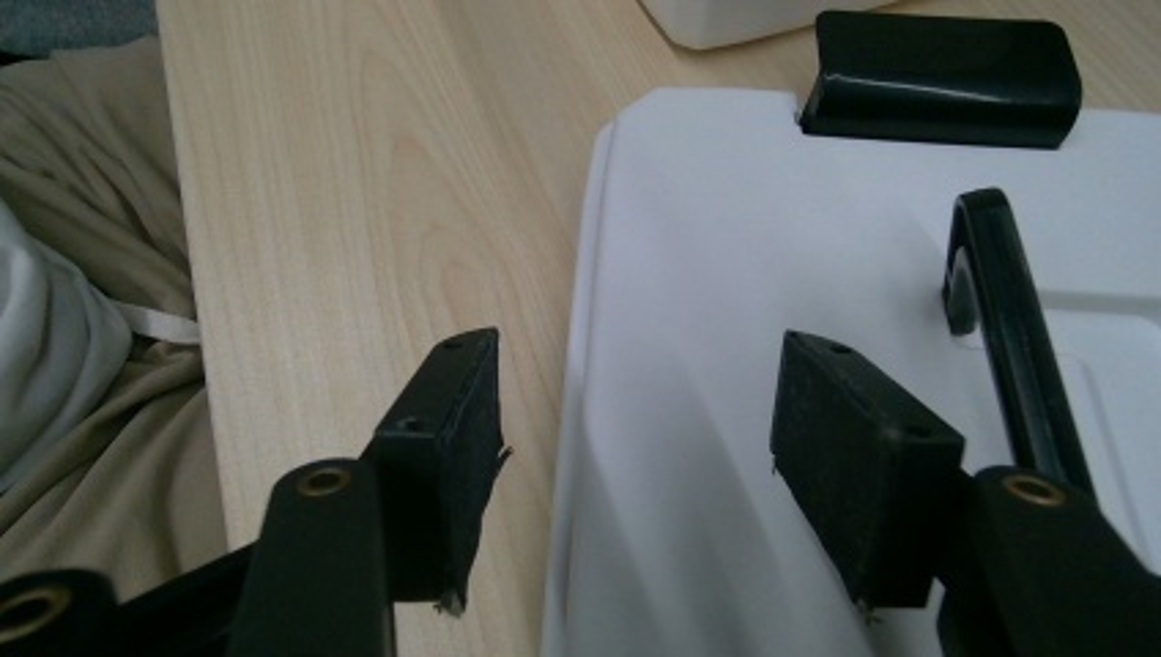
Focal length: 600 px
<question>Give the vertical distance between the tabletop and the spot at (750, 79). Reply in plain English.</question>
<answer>Its height is 0 millimeters.</answer>
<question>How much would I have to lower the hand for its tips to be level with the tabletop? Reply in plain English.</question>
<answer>I'd estimate 46 millimeters.</answer>
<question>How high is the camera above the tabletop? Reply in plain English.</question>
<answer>It's 151 millimeters up.</answer>
